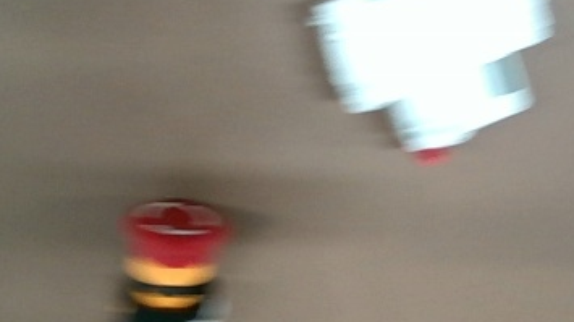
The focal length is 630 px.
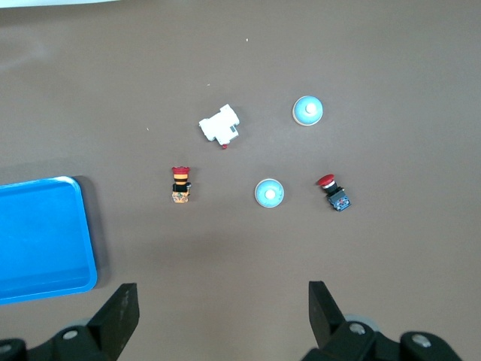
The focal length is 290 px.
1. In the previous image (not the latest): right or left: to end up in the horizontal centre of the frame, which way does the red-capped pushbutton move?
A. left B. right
B
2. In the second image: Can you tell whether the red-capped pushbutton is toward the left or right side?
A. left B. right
B
